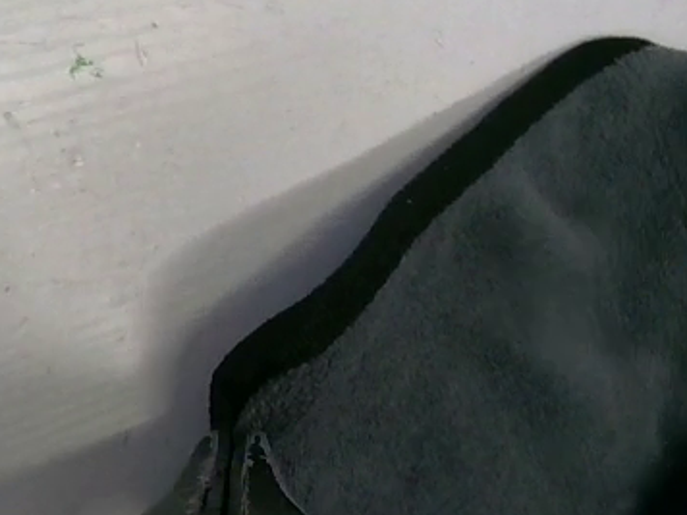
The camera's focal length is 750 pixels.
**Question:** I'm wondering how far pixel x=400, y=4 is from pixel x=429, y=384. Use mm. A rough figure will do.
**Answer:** 96 mm.

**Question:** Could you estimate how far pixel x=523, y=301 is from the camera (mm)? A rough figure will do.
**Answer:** 214 mm.

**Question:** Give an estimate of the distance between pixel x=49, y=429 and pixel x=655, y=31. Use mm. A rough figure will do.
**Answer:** 219 mm.

